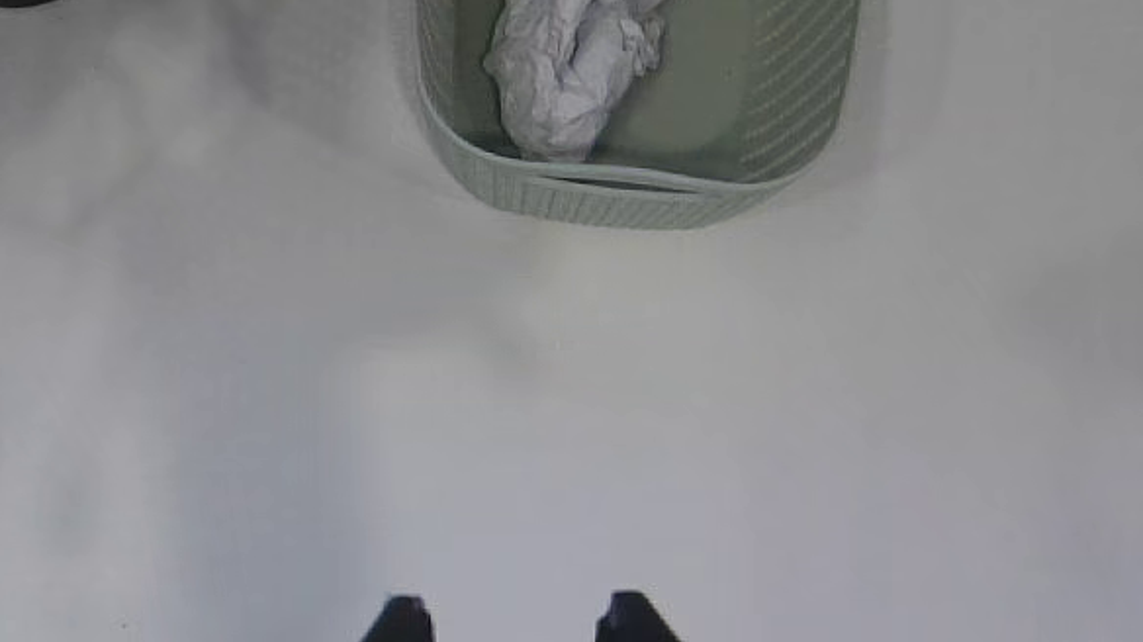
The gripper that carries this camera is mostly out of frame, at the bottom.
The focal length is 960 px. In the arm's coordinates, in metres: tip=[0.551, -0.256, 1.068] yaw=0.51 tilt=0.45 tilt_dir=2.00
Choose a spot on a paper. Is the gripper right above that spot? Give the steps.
Paper: at (566, 57)
Spot straight below the gripper: (471, 499)
Gap right in the picture ≈ 0.037 m
Gap up in the picture ≈ 0.174 m
Picture right, in the arm's axes = (cos(yaw), sin(yaw)) = (cos(0.51), sin(0.51)) = (0.873, 0.488)
Picture up, in the arm's axes = (-sin(yaw), cos(yaw)) = (-0.488, 0.873)
Move = gap right × picture right + gap up × picture up = 0.037 × (0.873, 0.488) + 0.174 × (-0.488, 0.873) = (-0.053, 0.170) m
New position = tip + move = (0.551, -0.256) + (-0.053, 0.170) = (0.498, -0.086) m
Length of the move = √((-0.053)² + 0.170²) = 0.178 m
Lined up (within 0.02 m)? 0.178 ≥ 0.02, so no
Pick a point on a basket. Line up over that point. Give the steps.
Basket: at (752, 155)
Spot straight below the gripper: (471, 499)
Gap right in the picture ≈ 0.116 m
Gap up in the picture ≈ 0.141 m
Picture right, in the arm's axes = (cos(yaw), sin(yaw)) = (cos(0.51), sin(0.51)) = (0.873, 0.488)
Picture up, in the arm's axes = (-sin(yaw), cos(yaw)) = (-0.488, 0.873)
Move = gap right × picture right + gap up × picture up = 0.116 × (0.873, 0.488) + 0.141 × (-0.488, 0.873) = (0.032, 0.180) m
New position = tip + move = (0.551, -0.256) + (0.032, 0.180) = (0.583, -0.076) m
Length of the move = √(0.032² + 0.180²) = 0.183 m
Lined up before the move (within 0.02 m)? 0.183 ≥ 0.02, so no
